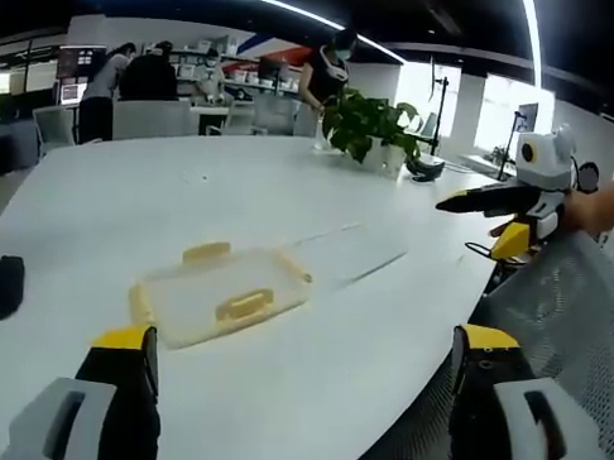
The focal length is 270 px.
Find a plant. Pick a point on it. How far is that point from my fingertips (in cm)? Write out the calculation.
Where the fingertips would meet: pixel (314, 307), depth ≈ 12.4 cm
Plant: pixel (358, 119), depth ≈ 84.5 cm
Forward = object depth − fingertip depth = 84.5 − 12.4 = 72.1 cm
Right of the fingertips ≈ 12.9 cm
Down from the fingertips ≈ -32.9 cm
Total distance = √(forward² + right² + down²) = √(72.1² + 12.9² + (-32.9)²) = 80.3 cm
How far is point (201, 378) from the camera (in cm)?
16.5
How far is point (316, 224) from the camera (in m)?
0.469
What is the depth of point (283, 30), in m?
4.979
